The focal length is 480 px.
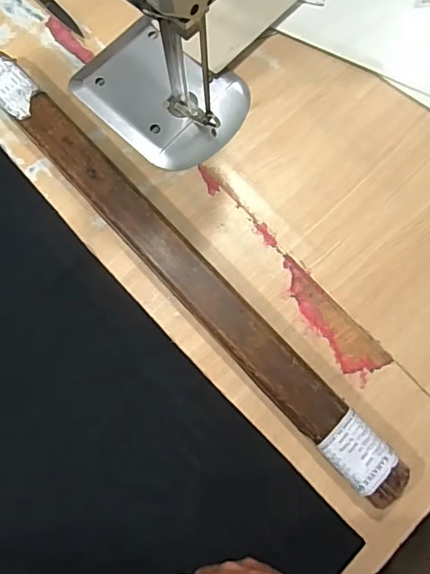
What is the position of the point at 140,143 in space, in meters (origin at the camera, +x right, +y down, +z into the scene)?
(-0.113, -0.220, 0.702)

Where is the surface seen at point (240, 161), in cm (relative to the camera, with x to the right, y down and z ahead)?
(3.8, -18.9, 69.3)

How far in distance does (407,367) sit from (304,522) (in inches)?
9.14

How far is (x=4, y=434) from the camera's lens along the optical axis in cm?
60.9

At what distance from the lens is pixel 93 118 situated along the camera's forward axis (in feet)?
2.329

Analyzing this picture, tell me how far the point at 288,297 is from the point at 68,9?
0.590 m

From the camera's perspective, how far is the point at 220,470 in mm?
642

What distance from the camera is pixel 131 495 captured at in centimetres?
64.0

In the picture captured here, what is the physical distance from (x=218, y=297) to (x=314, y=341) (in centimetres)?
14.8

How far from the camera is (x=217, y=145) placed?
27.90 inches

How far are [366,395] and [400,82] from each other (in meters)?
0.476

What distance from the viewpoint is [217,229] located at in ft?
2.229

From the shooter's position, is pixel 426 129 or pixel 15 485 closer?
pixel 15 485

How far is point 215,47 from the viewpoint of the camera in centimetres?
68.1

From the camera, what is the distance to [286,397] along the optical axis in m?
0.597

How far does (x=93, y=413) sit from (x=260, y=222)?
1.126ft

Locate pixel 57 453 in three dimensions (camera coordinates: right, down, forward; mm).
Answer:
(-199, 206, 632)

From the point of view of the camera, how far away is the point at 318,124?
701 mm

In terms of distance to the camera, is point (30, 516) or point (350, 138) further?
point (350, 138)

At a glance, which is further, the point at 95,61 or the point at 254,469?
the point at 95,61

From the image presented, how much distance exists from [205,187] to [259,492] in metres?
0.408
